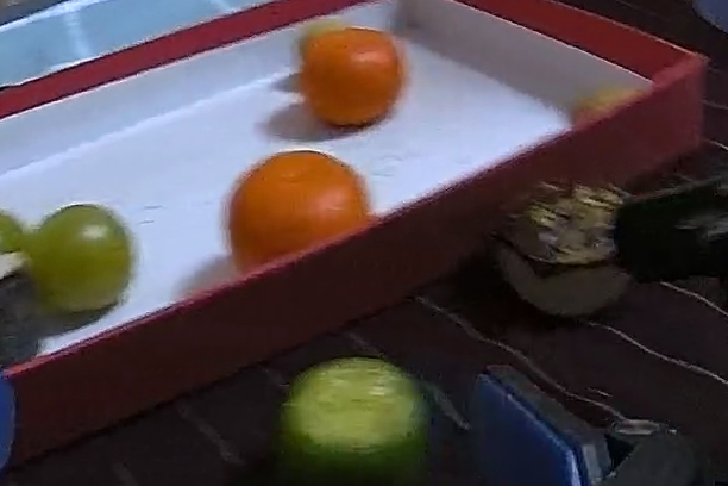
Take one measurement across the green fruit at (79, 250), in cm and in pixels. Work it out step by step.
Actual size ≈ 3.3 cm
Edges: (69, 206), (93, 311)
Size in pixels = sqrt((93 - 69)^2 + (311 - 206)^2) = 108 px
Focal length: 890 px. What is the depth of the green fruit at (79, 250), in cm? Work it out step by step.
Depth = focal length * actual size / size in pixels = 890 * 3.3 / 108 = 27.2 cm
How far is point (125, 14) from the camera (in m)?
0.573
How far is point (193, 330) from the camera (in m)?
0.217
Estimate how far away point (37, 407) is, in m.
0.209
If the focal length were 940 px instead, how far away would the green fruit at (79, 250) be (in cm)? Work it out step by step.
Depth = focal length * actual size / size in pixels = 940 * 3.3 / 108 = 28.7 cm
